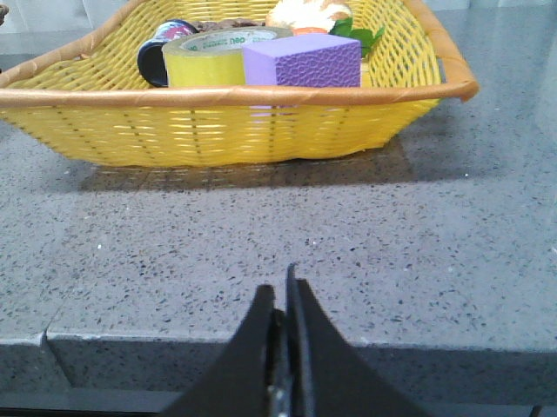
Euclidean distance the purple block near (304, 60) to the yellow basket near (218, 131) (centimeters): 7
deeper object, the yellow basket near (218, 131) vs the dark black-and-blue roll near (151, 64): dark black-and-blue roll
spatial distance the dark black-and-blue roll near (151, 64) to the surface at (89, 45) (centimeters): 5
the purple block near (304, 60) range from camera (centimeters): 26
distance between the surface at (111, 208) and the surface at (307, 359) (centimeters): 22
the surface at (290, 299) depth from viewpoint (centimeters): 10
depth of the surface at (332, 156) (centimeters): 29
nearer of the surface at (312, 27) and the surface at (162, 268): surface at (162, 268)
